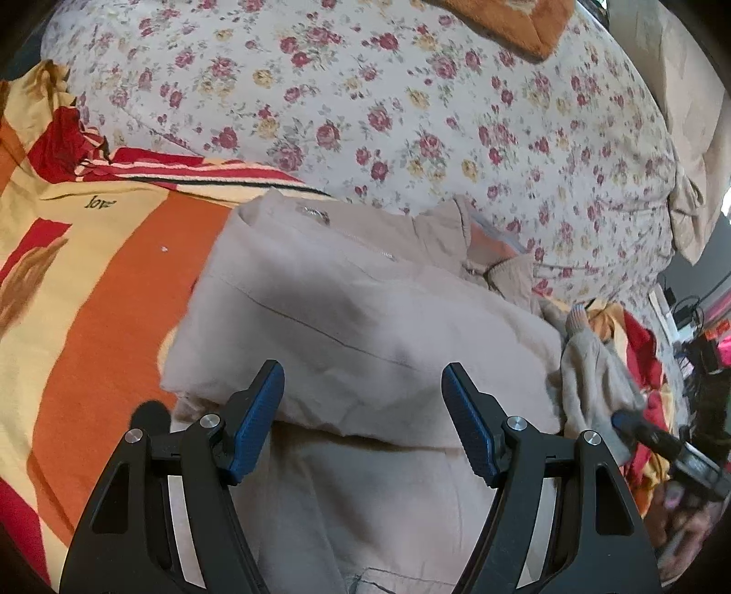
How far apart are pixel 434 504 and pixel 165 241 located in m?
0.268

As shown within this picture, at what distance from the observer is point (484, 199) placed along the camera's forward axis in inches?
12.10

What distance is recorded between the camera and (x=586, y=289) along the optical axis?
0.398m

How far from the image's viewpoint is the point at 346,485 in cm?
12.4

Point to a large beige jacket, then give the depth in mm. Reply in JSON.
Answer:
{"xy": [365, 320], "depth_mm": 196}

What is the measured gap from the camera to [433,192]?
0.981 ft

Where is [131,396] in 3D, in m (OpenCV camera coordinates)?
(-0.132, 0.055, 0.113)

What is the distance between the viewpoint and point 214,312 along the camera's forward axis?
0.148 metres

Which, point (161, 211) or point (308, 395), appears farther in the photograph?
point (161, 211)

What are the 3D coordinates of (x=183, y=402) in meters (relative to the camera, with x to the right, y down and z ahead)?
(-0.092, 0.053, 0.117)

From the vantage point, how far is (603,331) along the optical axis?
37.3 centimetres

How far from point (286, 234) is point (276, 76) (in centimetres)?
19.3

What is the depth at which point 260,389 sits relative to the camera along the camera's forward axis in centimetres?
9.2

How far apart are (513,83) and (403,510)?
45.5 cm

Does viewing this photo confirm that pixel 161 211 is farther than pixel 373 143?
No

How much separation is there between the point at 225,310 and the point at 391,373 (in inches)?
4.35

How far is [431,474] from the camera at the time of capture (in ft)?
0.442

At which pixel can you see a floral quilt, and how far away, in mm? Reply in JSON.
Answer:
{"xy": [410, 114], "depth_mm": 261}

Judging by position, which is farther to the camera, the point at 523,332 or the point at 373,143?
the point at 373,143
